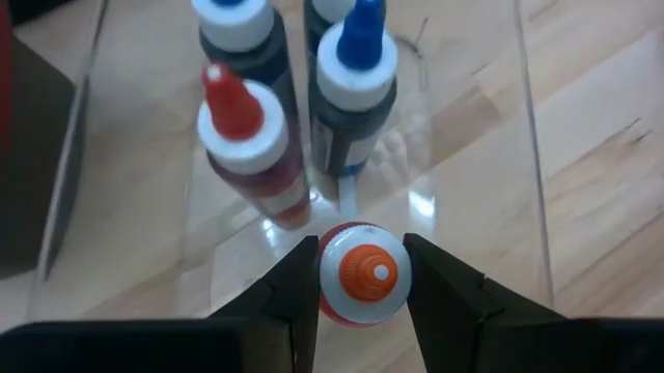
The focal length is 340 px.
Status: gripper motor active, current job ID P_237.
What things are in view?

Several bottles with colored nozzle tips, a clear container, a black gripper, a dark object at the left edge and a wooden surface.

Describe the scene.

A black gripper reaches in from the bottom of the view, with its fingers around a bottle that has an orange tip. Other bottles with white caps and red or blue tips stand nearby in a clear container. The container is on a light wooden surface, and a dark object is at the left edge.

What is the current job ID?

P_237

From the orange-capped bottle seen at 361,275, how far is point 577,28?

0.260 metres.

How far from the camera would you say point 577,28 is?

0.235 metres.

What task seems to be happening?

The gripper seems to be picking up a bottle from the clear container or putting it in.

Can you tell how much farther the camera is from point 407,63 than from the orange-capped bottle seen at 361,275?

0.137 metres.

